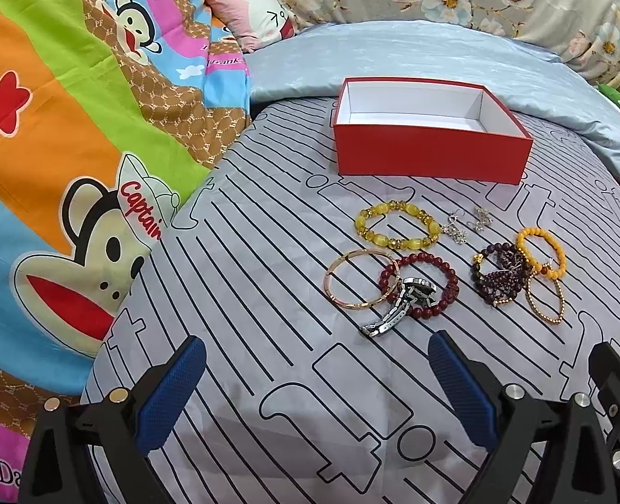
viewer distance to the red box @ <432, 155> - 10.5 inches.
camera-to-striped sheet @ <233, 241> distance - 10.9 inches.
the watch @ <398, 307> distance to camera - 7.7 inches.
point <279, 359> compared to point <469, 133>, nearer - Point <279, 359>.
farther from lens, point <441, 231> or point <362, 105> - Point <362, 105>.
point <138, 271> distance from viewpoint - 10.4 inches.
